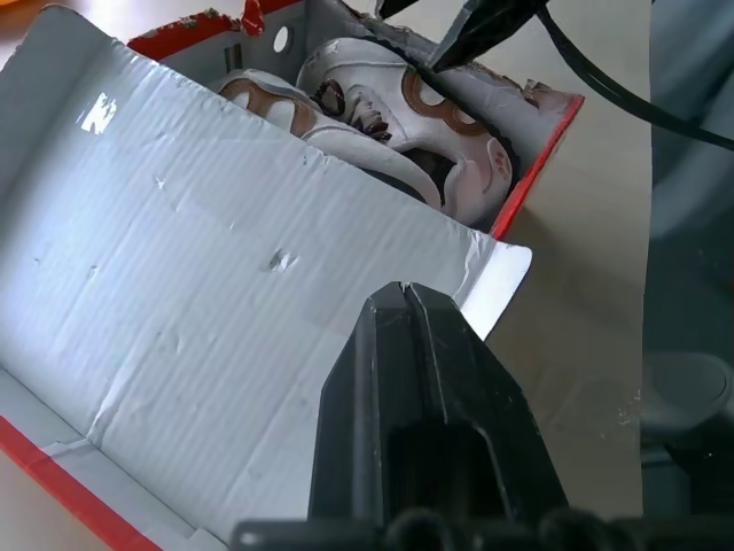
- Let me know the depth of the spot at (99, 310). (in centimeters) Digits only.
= 15.7
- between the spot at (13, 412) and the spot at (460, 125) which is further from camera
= spot at (460, 125)
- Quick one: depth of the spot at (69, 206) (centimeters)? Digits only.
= 16.7
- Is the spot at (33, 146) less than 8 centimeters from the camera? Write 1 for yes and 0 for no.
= 0
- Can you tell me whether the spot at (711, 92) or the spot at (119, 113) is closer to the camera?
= spot at (119, 113)
